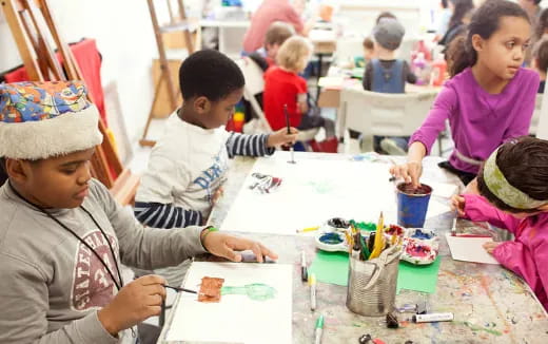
- How far back from the lens is the green placemat at column 405, row 274?
- Approx. 1.84 metres.
- Camera-to-spot at pixel column 360, row 285 range?
- Approx. 1.67 metres.
- Can you tell how far the plastic paint palette at column 421, row 246 is from the camera?
- Approx. 1.91 metres.
- What's the distance to the blue plastic cup from the camera position?
- Approx. 2.00 metres.
- Which is more close to camera, the spot at pixel column 152, row 295 or the spot at pixel column 415, row 235?
- The spot at pixel column 152, row 295.
- I'd like the distance from the camera to the spot at pixel column 299, row 279.
- Approx. 1.81 metres.
